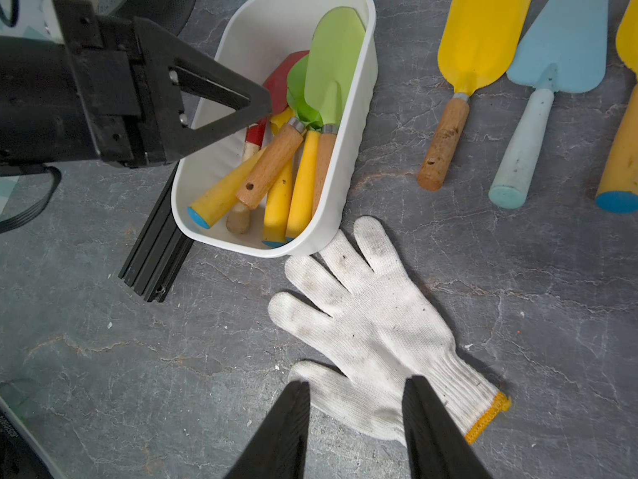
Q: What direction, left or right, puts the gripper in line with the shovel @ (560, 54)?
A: Hmm, right.
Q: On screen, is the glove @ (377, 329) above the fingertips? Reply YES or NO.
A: YES.
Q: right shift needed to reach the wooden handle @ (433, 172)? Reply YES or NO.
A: YES
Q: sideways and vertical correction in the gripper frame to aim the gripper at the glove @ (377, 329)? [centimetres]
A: The gripper should go 1.7 cm to the right and 8.5 cm down.
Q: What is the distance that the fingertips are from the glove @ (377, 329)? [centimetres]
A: Roughly 15.2 cm.
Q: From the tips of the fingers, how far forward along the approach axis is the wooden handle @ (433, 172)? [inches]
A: 6.6 in.
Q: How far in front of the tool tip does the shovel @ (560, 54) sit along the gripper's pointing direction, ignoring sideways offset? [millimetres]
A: 225 mm ahead.
